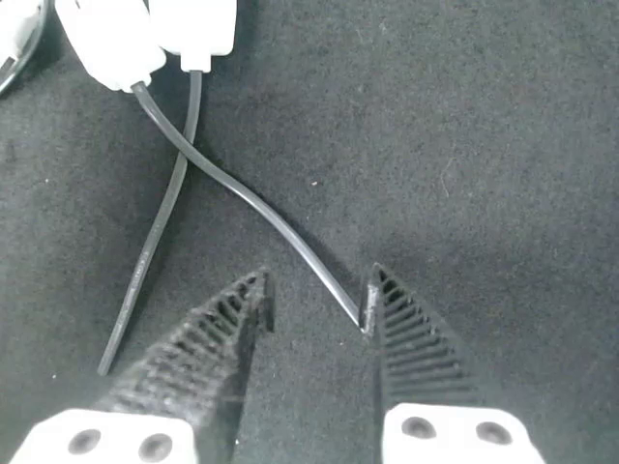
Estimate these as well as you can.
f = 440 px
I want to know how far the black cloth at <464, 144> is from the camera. 16.8cm.
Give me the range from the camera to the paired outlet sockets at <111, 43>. 16.5cm.
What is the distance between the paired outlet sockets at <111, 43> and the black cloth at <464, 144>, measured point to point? 13.8cm.
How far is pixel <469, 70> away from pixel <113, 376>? 18.6cm.
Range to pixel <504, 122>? 16.6cm.
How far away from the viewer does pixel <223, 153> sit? 17.8cm.
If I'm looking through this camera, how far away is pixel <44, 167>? 18.6cm.
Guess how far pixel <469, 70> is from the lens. 16.9cm.
